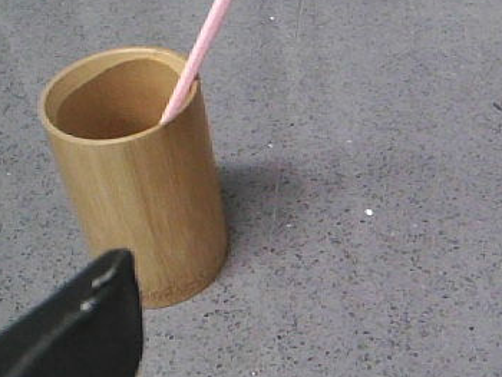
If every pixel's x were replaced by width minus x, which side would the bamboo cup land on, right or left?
right
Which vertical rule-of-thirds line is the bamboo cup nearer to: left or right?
left
